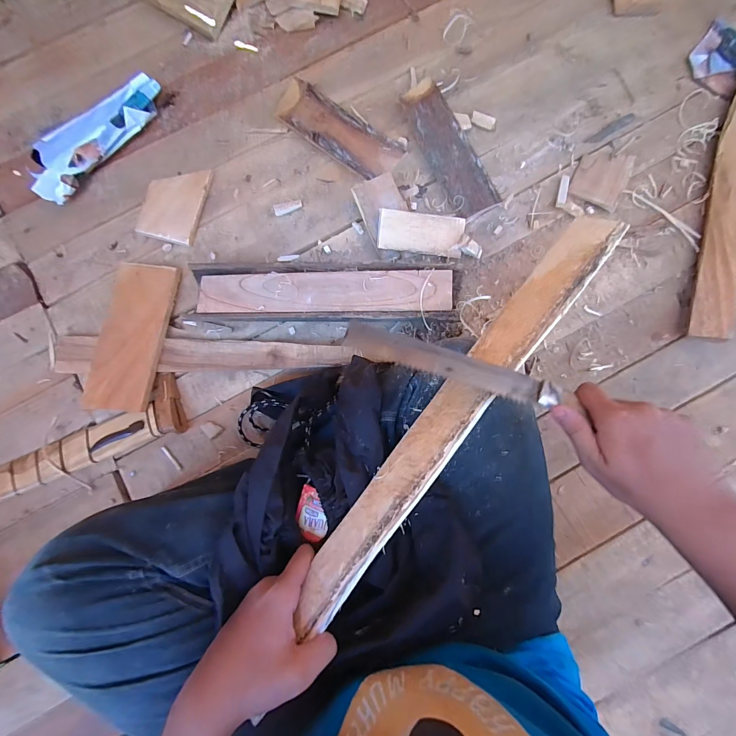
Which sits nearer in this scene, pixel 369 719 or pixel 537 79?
pixel 369 719

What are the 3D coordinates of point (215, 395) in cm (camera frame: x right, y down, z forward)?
(-25.4, 4.6, 55.9)

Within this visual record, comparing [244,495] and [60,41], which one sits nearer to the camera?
[244,495]

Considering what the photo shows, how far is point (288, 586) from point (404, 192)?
58.5cm

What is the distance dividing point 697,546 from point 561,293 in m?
0.227

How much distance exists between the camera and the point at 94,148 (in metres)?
0.566

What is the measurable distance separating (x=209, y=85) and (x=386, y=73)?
32.7 cm

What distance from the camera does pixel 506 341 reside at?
13.29 inches

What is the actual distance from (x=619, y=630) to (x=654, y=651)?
0.052 m

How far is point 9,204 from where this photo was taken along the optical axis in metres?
0.580

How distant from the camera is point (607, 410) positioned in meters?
0.280

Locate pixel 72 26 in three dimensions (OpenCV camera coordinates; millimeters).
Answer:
(-561, -649, 636)

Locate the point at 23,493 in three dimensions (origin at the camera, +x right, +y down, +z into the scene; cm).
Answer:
(-54.8, 20.0, 53.3)

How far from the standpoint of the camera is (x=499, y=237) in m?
0.573

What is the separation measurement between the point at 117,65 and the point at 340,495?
2.848ft

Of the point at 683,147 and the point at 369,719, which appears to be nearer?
the point at 369,719

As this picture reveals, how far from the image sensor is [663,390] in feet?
1.746

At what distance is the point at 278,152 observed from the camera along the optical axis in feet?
1.970

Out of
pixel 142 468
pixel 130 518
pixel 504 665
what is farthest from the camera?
pixel 142 468

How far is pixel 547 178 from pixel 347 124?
360 millimetres

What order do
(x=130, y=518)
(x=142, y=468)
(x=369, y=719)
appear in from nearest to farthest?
(x=369, y=719), (x=130, y=518), (x=142, y=468)

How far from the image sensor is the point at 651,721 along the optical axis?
0.481 metres

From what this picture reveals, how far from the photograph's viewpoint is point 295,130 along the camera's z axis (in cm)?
59.6
